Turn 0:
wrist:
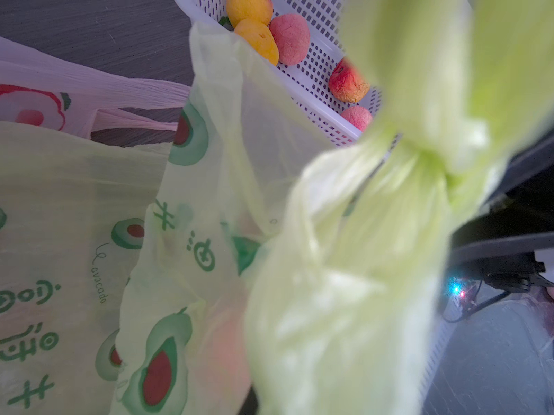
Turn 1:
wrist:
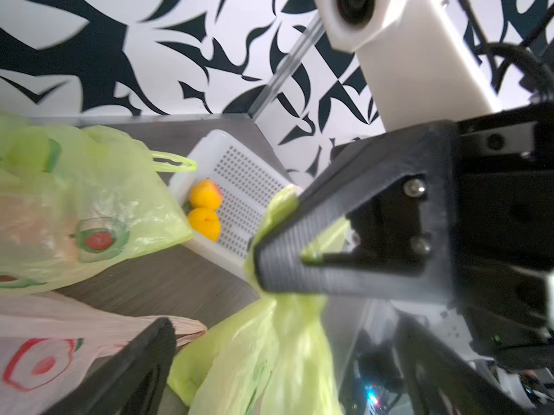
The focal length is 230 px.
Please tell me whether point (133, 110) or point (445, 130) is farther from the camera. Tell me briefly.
I'd go with point (133, 110).
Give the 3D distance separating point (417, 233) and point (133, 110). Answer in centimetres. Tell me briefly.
62.5 centimetres or so.
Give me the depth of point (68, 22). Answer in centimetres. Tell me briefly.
Point (68, 22) sits about 33.6 centimetres away.
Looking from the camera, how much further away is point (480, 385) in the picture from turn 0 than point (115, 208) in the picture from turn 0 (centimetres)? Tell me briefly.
Point (480, 385) in the picture from turn 0 is farther by 22.8 centimetres.
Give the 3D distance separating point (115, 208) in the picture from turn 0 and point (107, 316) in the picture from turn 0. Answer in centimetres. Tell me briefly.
My estimate is 8.9 centimetres.
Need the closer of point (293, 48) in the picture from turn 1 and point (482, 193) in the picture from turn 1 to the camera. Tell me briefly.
Point (482, 193) in the picture from turn 1 is nearer the lens.
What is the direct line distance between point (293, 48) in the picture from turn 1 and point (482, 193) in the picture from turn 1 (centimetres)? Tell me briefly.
Close to 78.7 centimetres.
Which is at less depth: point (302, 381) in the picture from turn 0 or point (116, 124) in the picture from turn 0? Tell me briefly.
Point (302, 381) in the picture from turn 0 is in front.
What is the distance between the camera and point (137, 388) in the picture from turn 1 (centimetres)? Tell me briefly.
Point (137, 388) in the picture from turn 1 sits about 8.0 centimetres away.
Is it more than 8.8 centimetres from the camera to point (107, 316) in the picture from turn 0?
Yes.
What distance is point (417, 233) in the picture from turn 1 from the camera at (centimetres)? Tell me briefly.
The depth is 8.6 centimetres.
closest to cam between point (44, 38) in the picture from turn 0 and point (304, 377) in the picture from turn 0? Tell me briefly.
Point (304, 377) in the picture from turn 0 is nearer the lens.
